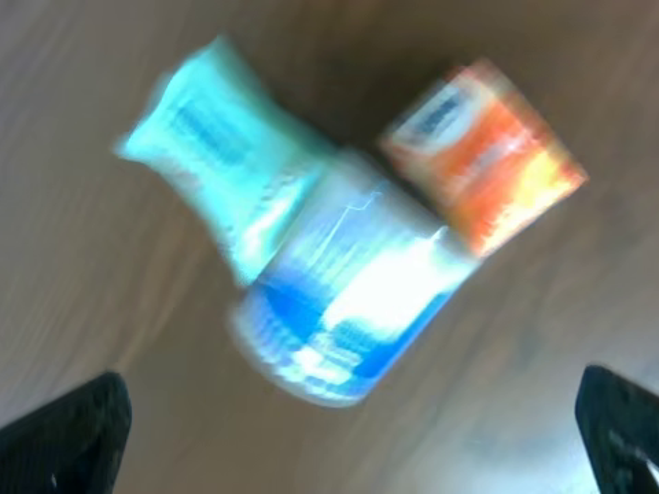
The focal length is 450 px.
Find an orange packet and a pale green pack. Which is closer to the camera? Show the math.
Orange packet: at (472, 146), depth ≈ 20.0 cm
Pale green pack: at (231, 150), depth ≈ 24.9 cm
Compare the depths: 20.0 < 24.9
Closer: orange packet
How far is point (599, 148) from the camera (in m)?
0.209
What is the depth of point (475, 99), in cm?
19.9
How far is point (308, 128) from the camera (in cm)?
26.1
